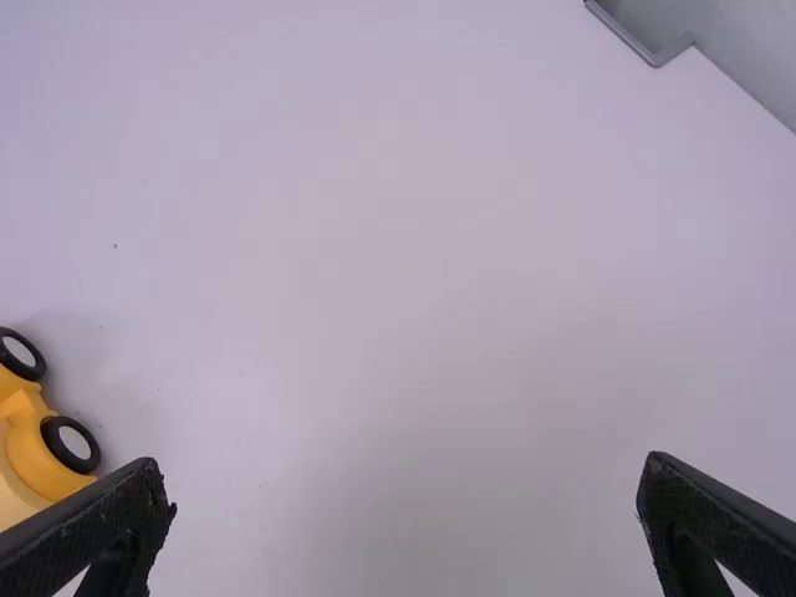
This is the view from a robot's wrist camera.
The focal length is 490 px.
(1) In this wrist-cam shot, is the car at pixel x=51, y=457 right of the fingers? Return a boolean.
Solution: false
(2) Checking: how far is the car at pixel x=51, y=457 from my camera right now? Answer in a sentence.
Solution: The camera is 18.1 centimeters from the car at pixel x=51, y=457.
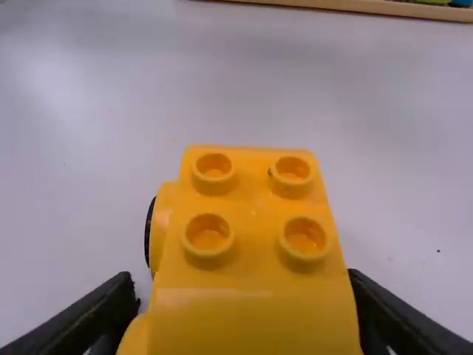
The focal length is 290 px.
(3) Checking: how far is the yellow block assembly at pixel x=248, y=269 from my camera right now? Answer in a sentence.
Solution: The camera is 6.4 centimeters from the yellow block assembly at pixel x=248, y=269.
